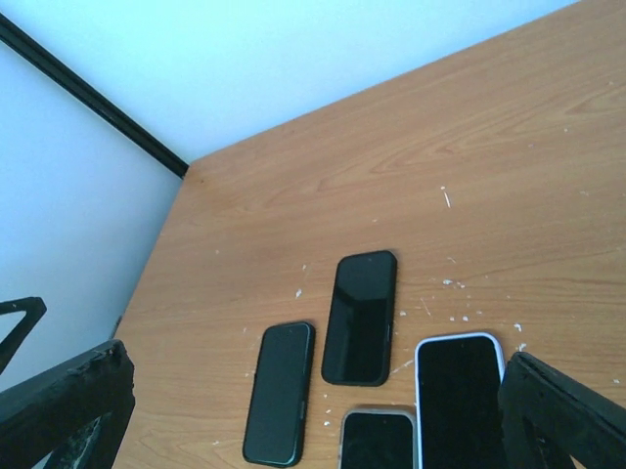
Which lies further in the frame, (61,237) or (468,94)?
(61,237)

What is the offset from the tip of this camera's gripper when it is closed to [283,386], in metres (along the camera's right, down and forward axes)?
(-0.034, 0.140, 0.331)

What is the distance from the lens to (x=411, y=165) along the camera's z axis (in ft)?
1.660

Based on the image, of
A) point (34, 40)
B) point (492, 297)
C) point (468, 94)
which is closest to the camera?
point (492, 297)

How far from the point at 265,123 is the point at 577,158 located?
56.9 centimetres

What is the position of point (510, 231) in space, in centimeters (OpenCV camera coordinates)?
(19.8, -0.2, 38.2)

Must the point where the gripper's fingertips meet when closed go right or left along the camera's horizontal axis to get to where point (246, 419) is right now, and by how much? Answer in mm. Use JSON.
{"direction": "left", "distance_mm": 78}

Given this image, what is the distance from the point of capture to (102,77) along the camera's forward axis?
2.531ft

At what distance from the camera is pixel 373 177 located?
0.535m

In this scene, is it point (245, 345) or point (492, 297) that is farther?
point (245, 345)

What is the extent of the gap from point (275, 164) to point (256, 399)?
0.411 meters

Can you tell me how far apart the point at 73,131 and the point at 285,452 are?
0.748 metres

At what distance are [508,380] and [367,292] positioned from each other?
33.2cm

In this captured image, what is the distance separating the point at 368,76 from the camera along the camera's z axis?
65.1cm

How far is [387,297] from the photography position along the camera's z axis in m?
0.410

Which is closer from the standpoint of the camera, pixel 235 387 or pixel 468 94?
pixel 235 387

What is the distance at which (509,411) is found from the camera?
95 millimetres

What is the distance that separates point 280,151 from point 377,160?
230 millimetres

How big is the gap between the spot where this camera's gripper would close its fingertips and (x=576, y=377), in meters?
0.291

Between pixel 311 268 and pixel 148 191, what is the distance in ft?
1.861

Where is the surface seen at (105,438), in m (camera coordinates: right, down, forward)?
(-0.048, 0.047, 0.087)

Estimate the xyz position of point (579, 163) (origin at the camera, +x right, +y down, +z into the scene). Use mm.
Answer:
(266, -69, 377)

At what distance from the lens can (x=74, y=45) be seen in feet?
2.342

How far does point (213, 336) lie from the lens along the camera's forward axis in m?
0.550

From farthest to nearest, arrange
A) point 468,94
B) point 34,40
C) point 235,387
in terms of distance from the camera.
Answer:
point 34,40 → point 468,94 → point 235,387

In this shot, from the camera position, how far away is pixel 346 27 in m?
0.584

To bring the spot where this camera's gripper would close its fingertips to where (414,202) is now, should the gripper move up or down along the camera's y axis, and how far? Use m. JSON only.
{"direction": "up", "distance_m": 0.069}
